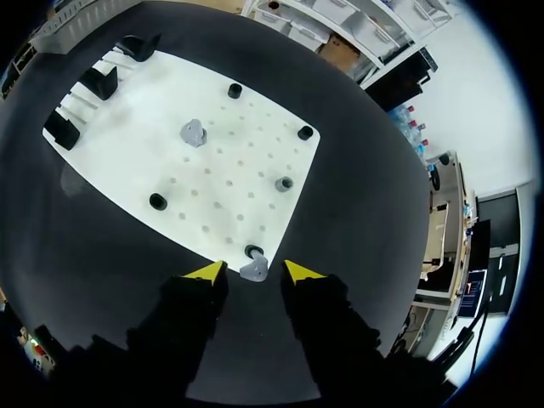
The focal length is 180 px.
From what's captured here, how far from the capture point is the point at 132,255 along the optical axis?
0.111 meters

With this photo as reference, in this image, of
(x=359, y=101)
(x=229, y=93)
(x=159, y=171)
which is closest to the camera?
(x=159, y=171)

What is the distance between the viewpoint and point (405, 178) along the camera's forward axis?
0.827 feet

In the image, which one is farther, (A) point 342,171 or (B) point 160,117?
(A) point 342,171

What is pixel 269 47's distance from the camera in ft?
0.628

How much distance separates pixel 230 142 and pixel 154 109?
0.261ft

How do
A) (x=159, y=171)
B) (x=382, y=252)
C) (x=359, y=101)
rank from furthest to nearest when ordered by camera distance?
(x=359, y=101)
(x=382, y=252)
(x=159, y=171)

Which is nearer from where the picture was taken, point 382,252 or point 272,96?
point 272,96

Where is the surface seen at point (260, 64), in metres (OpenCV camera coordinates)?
(-0.001, -0.167, 0.179)

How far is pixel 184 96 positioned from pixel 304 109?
0.131 m

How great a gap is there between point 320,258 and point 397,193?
0.626 ft

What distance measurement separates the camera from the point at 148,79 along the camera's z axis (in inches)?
4.94

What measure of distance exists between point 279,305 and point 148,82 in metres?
0.251

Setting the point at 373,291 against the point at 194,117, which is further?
the point at 373,291

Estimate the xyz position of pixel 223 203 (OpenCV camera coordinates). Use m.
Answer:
(-0.029, 0.004, 0.137)

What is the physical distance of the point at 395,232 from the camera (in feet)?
0.716

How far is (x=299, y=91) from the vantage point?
0.189 m

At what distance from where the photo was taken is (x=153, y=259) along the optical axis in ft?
0.384

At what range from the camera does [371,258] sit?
0.192m

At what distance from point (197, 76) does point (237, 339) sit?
257mm

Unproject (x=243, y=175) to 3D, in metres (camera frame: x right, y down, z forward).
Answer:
(-0.014, -0.019, 0.146)

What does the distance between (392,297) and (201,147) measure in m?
0.344

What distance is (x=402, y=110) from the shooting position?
1130mm
